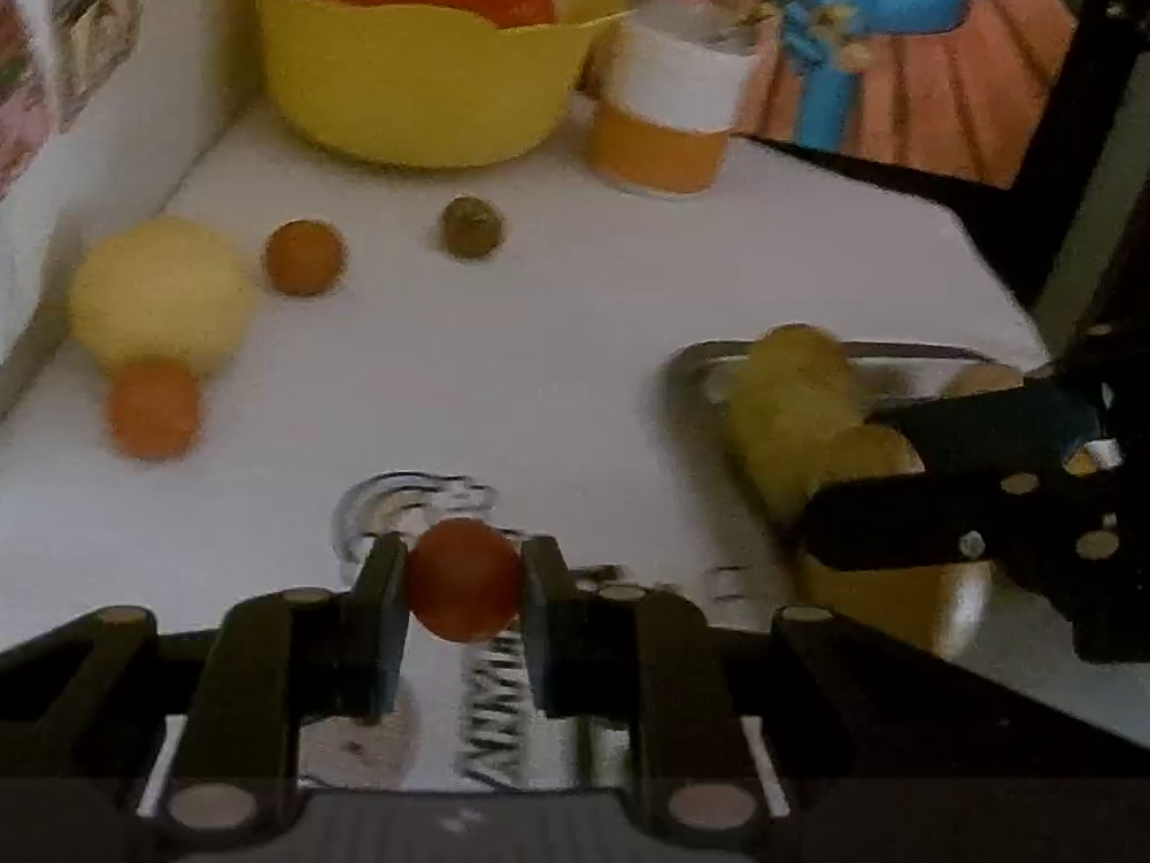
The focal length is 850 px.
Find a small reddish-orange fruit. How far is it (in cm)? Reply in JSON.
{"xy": [464, 573], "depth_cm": 14.2}
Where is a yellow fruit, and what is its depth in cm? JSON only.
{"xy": [164, 289], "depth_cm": 25.9}
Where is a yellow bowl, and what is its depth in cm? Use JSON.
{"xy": [400, 86], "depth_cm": 38.5}
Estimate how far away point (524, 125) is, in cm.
42.9
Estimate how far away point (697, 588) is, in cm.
24.8
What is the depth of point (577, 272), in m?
0.391
